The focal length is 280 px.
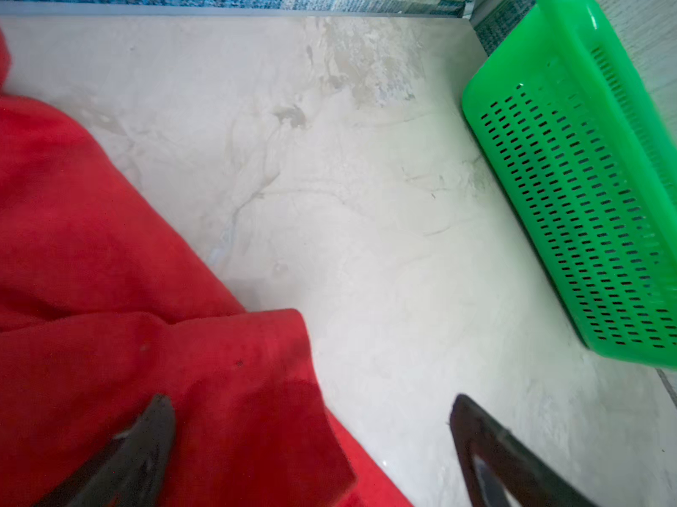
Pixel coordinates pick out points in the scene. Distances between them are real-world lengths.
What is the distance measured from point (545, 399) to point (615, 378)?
0.164 m

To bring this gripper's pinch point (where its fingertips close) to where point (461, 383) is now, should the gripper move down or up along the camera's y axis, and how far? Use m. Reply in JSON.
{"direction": "down", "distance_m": 0.034}

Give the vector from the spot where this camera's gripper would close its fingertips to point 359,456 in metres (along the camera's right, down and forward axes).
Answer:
(0.019, 0.046, 0.049)

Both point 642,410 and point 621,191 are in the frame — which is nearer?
point 621,191

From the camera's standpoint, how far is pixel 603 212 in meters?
0.250

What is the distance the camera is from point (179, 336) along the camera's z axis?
3.99 inches

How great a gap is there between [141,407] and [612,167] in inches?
12.78

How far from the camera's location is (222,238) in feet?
0.434

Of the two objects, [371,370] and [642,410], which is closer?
[371,370]

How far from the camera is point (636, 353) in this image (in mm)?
284

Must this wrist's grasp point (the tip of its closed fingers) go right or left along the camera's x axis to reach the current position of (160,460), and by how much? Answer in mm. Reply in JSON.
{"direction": "left", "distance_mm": 44}

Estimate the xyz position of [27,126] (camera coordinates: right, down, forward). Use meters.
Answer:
(-0.113, -0.043, 0.091)

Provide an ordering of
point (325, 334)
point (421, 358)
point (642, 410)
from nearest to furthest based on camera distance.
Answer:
1. point (325, 334)
2. point (421, 358)
3. point (642, 410)

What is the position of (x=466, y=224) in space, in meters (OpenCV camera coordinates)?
(0.110, -0.024, 0.257)

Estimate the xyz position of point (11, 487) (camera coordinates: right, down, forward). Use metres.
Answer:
(-0.093, 0.062, 0.074)

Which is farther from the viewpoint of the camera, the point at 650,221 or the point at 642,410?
the point at 642,410

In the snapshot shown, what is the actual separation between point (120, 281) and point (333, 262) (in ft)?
0.338

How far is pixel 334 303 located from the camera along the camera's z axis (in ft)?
0.526

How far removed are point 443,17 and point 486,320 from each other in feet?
1.089

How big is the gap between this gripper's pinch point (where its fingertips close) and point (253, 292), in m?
0.060

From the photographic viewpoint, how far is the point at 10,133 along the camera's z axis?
0.088 m

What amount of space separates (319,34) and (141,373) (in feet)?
0.766

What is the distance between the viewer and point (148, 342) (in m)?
0.097

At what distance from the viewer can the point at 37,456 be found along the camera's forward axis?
7.7 cm

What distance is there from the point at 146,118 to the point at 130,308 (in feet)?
0.274

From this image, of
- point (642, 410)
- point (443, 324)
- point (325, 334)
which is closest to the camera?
point (325, 334)

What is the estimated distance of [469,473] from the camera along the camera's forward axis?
90mm
